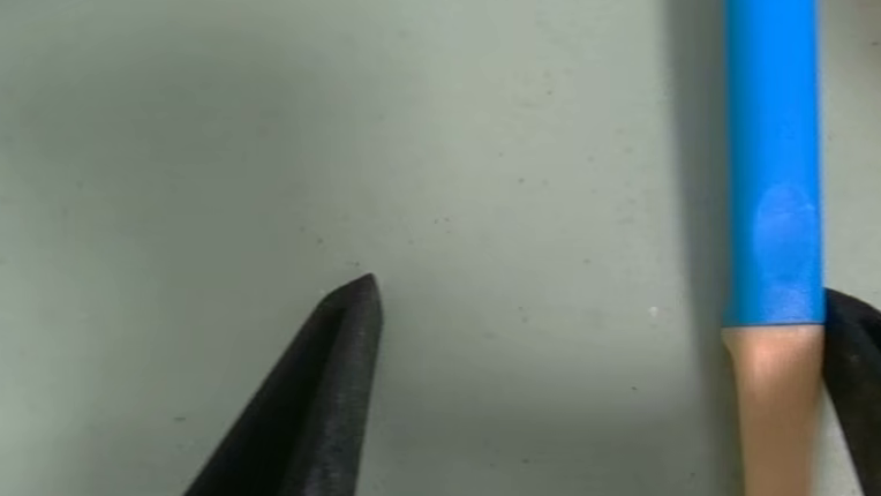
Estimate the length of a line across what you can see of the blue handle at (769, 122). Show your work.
Actual span ≈ 1.3 cm
Edge pixels: (727, 122), (820, 122)
Span in pixels = 820 - 727 = 93 px
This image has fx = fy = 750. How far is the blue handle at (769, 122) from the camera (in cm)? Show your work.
Distance from the camera = focal length · actual span / span in pixels = 750 · 1.3 / 93 = 10.5 cm
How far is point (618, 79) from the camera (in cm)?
12.4
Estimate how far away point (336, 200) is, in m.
0.122
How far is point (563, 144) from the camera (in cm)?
12.3
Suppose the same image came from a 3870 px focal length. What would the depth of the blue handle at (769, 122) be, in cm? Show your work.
Distance from the camera = focal length · actual span / span in pixels = 3870 · 1.3 / 93 = 54.1 cm
